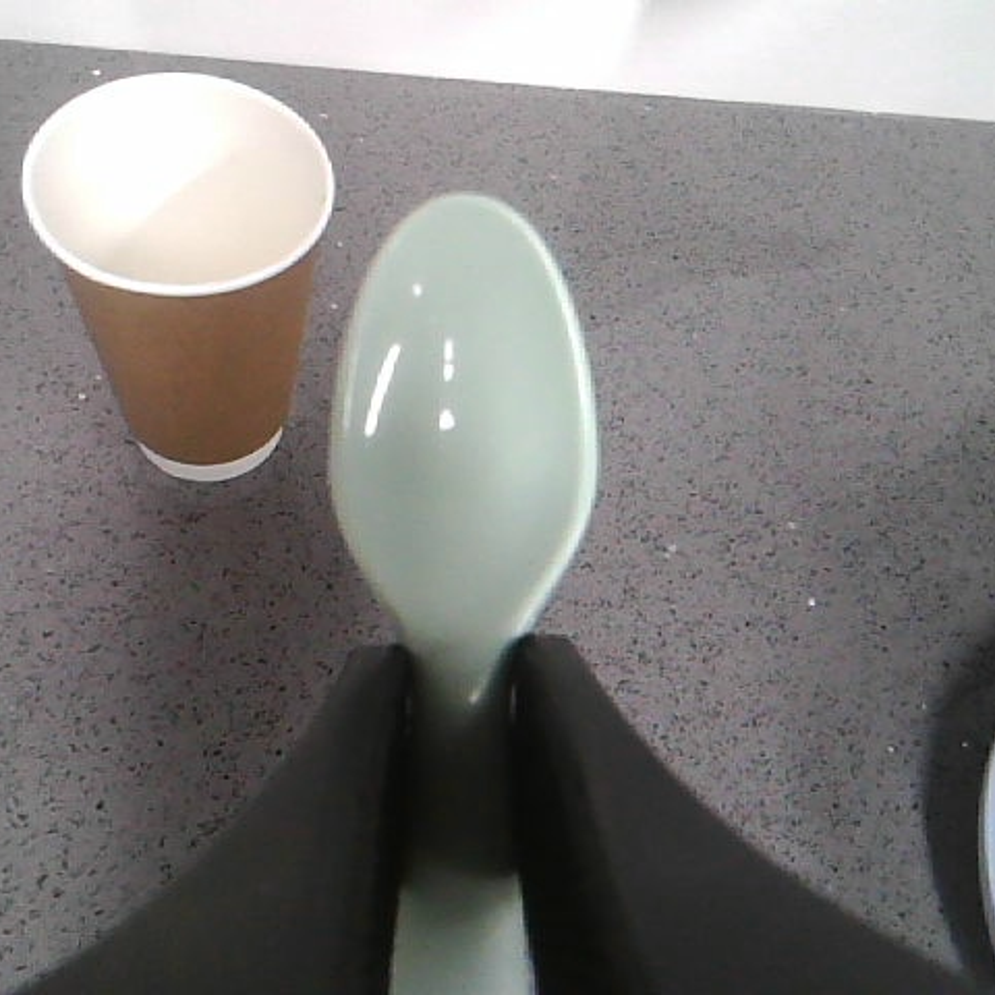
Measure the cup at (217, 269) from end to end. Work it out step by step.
True size ≈ 12.5 cm
Opposite edges: (126, 80), (287, 412)
Apparent size = √((287 - 126)² + (412 - 80)²) = 369 px
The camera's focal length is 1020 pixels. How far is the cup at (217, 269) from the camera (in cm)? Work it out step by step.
Depth = focal length × true size / apparent size = 1020 × 12.5 / 369 = 34.6 cm
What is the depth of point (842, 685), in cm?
39.0
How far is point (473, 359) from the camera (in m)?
0.127
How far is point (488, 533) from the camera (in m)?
0.122
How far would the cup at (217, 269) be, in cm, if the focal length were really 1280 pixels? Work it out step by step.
Depth = focal length × true size / apparent size = 1280 × 12.5 / 369 = 43.4 cm
